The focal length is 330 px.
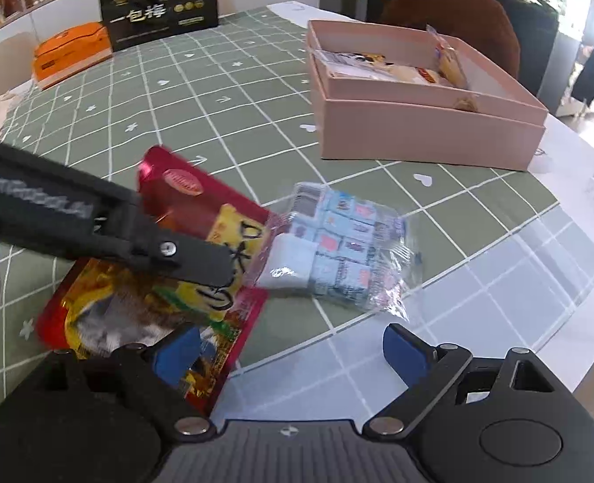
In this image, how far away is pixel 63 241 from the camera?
0.088m

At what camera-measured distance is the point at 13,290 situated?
16.9 centimetres

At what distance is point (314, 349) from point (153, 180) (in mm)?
115

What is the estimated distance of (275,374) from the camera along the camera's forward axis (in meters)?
0.148

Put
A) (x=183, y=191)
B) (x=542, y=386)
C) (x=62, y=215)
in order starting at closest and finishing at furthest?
1. (x=542, y=386)
2. (x=62, y=215)
3. (x=183, y=191)

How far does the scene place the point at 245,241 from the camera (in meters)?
0.171

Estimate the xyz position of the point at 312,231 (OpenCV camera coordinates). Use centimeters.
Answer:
(0.9, -0.5, 18.2)

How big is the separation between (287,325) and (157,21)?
2.132ft

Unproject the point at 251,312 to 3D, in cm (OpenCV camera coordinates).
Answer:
(-2.3, 3.5, 16.1)

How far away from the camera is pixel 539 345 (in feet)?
0.497

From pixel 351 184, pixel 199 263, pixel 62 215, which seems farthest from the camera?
pixel 351 184

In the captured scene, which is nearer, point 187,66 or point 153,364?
point 153,364

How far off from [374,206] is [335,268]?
5.7 cm

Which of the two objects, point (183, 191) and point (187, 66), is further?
point (187, 66)

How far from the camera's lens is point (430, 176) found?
24.1 cm

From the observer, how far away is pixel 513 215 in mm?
218

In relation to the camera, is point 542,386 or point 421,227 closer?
point 542,386

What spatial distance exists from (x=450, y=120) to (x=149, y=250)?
21.8 centimetres

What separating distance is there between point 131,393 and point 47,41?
68.0 centimetres

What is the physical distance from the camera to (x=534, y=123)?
215 millimetres

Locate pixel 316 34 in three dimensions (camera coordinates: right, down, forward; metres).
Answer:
(0.025, -0.253, 0.345)

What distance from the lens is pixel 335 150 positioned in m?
0.245

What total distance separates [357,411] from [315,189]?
0.435 ft
